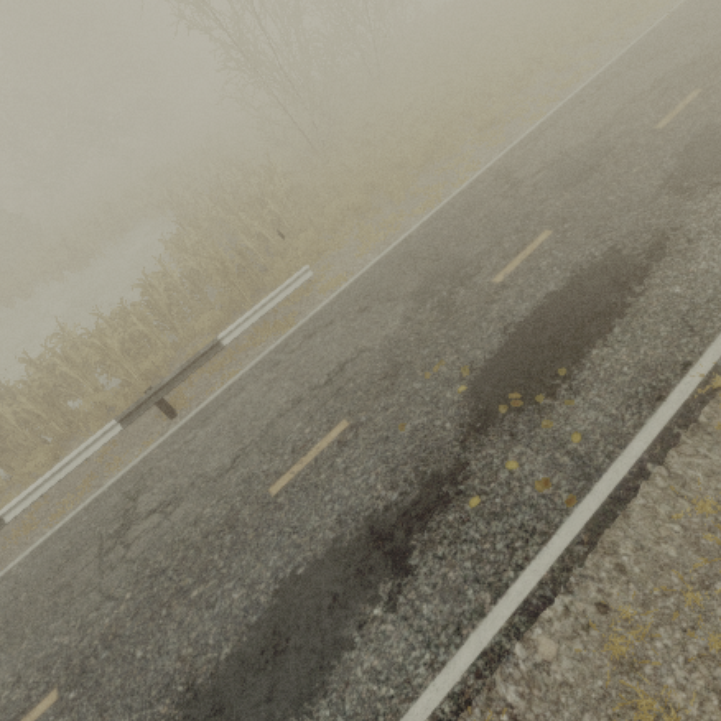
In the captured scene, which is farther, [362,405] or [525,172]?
[525,172]

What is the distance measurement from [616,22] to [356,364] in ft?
52.1

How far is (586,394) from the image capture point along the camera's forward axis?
266 inches

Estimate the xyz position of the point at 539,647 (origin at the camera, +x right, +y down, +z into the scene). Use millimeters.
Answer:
(1728, 2718, 5324)

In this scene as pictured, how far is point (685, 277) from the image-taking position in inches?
287

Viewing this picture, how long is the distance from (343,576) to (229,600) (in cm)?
163

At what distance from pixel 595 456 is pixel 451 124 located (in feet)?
43.6

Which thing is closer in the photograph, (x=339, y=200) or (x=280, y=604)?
(x=280, y=604)

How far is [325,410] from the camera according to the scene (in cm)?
887

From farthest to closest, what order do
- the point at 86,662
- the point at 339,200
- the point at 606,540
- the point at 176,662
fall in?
the point at 339,200, the point at 86,662, the point at 176,662, the point at 606,540

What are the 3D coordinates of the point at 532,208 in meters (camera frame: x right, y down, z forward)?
(3.47, -3.10, 10.23)

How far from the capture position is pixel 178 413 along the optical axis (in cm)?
1151

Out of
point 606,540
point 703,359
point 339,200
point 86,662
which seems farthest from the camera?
point 339,200

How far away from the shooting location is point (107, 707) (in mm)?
6923

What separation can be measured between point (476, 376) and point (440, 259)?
3.57m

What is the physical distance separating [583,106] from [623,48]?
3921mm

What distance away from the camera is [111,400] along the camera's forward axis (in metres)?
12.8

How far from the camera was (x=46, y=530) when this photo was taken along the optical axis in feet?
35.0

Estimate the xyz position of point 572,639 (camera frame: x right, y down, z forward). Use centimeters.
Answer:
(202, 261, 524)

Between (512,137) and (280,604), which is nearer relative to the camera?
(280,604)

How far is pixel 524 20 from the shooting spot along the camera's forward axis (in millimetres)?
20426
